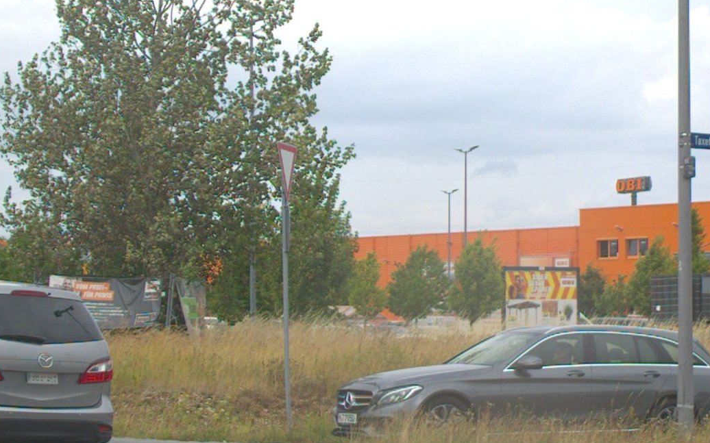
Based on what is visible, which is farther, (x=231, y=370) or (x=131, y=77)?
(x=131, y=77)

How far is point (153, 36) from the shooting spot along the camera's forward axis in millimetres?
45964

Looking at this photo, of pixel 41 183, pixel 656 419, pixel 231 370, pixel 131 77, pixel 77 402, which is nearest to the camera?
pixel 77 402

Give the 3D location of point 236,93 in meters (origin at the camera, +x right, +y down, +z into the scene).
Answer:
(-2.32, -2.50, 46.21)

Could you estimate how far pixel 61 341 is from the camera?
1863 centimetres

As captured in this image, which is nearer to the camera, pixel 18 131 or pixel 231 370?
pixel 231 370

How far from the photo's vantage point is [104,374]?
18797 millimetres

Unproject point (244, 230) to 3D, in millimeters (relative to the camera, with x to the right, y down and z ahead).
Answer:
(-2136, 173, 45358)

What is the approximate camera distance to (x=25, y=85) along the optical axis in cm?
4601

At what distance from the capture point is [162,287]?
4497 centimetres

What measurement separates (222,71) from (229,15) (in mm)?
1192

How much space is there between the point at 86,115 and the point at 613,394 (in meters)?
19.6

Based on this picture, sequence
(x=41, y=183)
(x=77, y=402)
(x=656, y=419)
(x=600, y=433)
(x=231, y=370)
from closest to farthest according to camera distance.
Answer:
(x=77, y=402), (x=600, y=433), (x=656, y=419), (x=231, y=370), (x=41, y=183)

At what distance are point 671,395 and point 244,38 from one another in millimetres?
22534

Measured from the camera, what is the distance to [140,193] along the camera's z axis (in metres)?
47.3

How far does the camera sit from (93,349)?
1889cm

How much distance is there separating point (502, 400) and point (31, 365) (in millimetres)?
8027

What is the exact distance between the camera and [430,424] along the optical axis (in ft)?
73.4

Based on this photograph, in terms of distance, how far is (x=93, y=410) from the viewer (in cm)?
1873

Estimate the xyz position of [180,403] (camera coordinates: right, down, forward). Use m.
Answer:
(-2.35, 2.45, 31.69)

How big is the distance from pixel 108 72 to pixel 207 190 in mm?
2925

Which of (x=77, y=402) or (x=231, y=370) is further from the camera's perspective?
(x=231, y=370)

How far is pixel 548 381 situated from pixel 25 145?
884 inches
